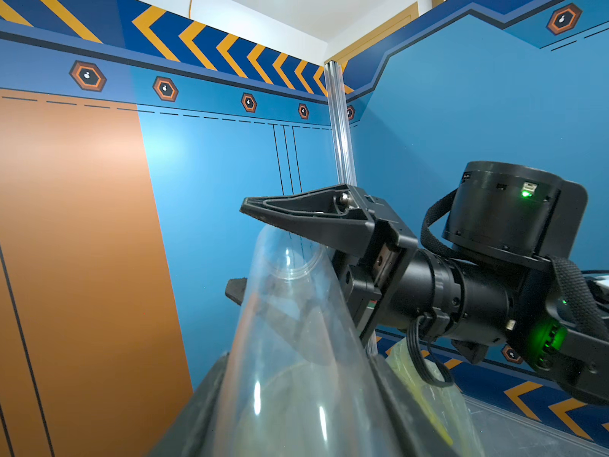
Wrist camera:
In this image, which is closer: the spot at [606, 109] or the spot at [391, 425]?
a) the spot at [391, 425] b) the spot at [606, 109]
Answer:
a
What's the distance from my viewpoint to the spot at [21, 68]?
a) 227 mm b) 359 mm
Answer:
b
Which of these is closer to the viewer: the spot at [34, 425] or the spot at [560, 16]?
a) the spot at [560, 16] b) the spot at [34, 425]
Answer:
b
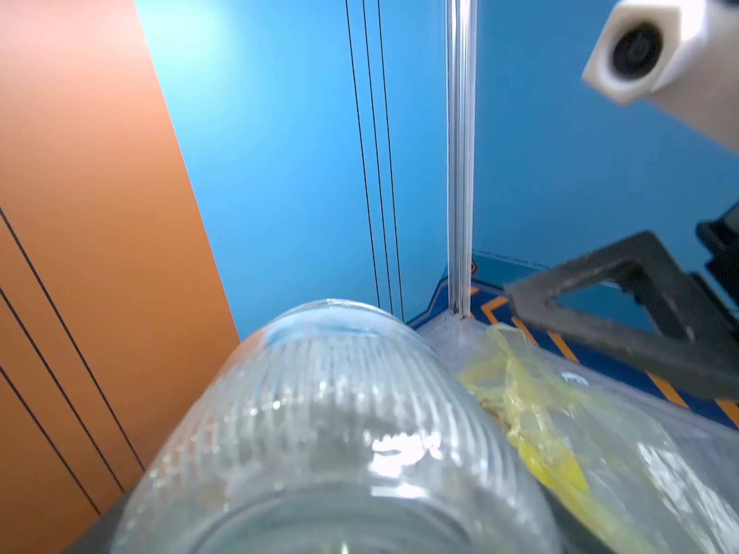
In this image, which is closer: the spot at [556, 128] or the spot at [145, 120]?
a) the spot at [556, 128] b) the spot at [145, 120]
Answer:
b
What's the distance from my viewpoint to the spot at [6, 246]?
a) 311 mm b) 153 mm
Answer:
a
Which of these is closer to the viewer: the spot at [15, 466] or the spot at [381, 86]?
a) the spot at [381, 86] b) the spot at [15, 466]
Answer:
b
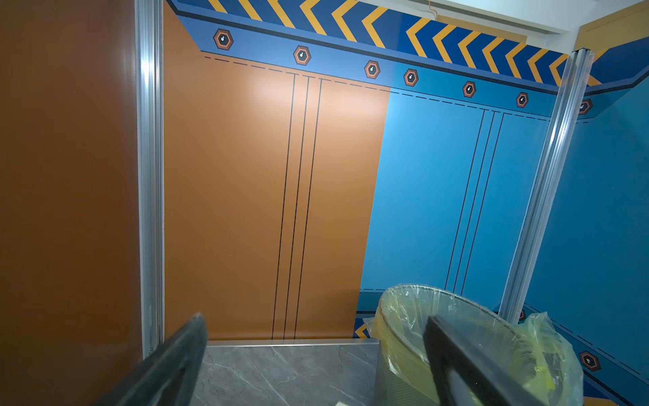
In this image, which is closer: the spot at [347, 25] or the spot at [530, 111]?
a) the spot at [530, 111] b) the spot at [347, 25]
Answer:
b
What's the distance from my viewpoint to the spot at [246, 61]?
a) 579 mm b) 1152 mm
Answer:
a
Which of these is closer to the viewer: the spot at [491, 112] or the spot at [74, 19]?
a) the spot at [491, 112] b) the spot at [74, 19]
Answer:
b
